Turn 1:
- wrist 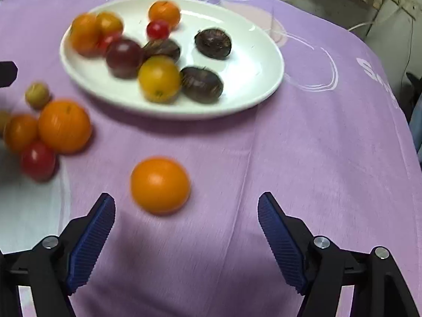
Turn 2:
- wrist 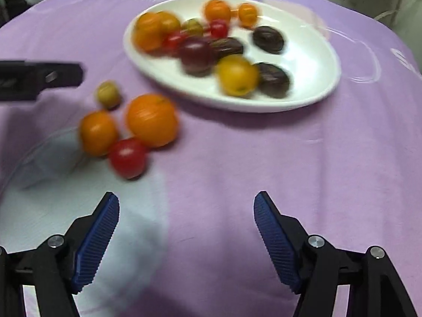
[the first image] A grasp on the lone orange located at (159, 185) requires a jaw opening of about 3.9 centimetres.
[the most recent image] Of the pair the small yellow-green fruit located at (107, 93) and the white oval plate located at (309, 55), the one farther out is the white oval plate.
